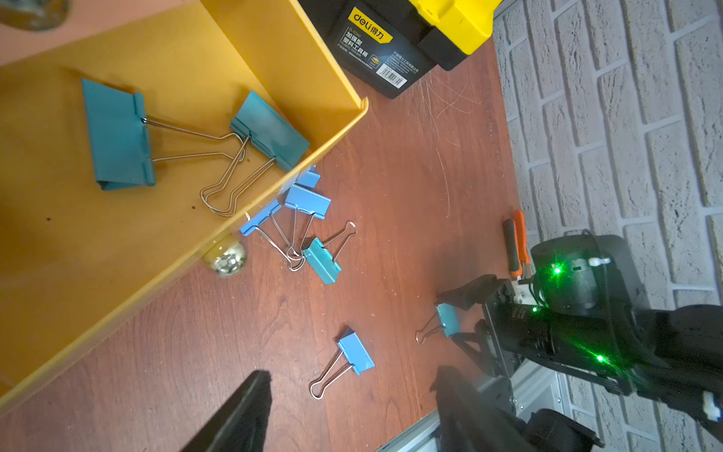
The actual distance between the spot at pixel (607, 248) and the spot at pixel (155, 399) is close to 42.2 cm.
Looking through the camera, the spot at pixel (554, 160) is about 56.0 cm away.
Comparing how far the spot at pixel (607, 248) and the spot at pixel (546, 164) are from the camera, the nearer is the spot at pixel (607, 248).
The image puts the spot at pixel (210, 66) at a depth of 18.2 cm.
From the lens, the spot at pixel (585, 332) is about 24.6 cm away.
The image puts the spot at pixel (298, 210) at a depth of 30.8 cm.
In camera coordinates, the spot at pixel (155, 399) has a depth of 22.5 cm.
